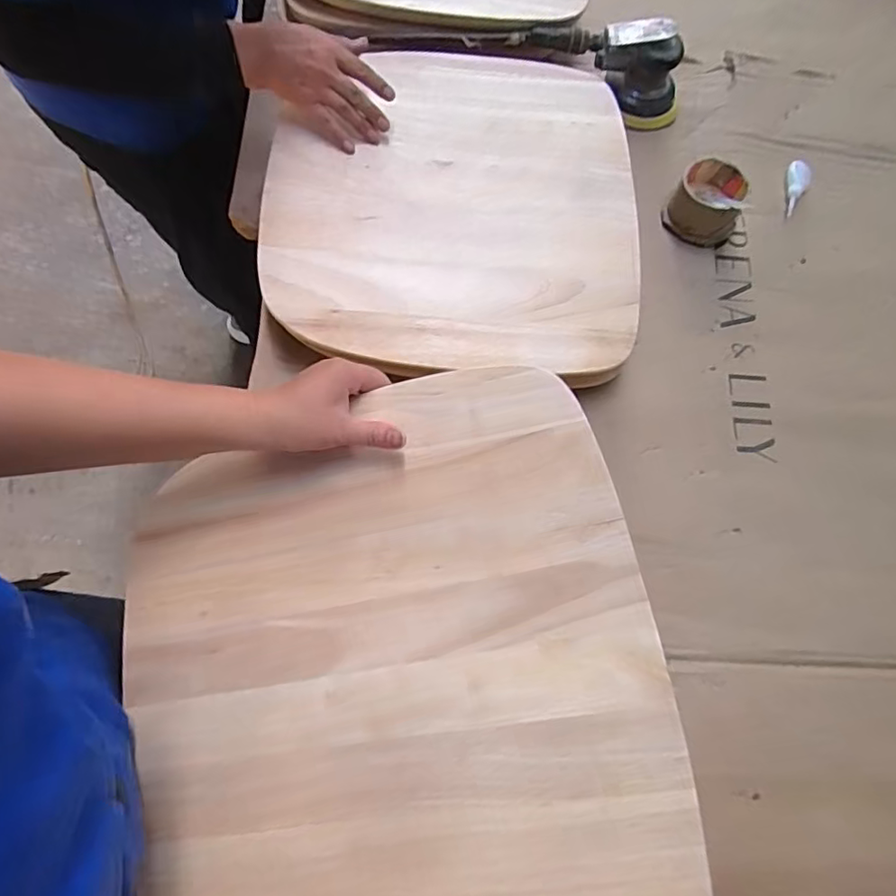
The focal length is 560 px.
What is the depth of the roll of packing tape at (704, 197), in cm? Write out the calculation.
Edges: (731, 163), (684, 242)
True span ≈ 11.3 cm
Apparent span = √((731 - 684)² + (242 - 163)²) = 92 px
Distance = focal length · true span / apparent span = 560 · 11.3 / 92 = 68.8 cm
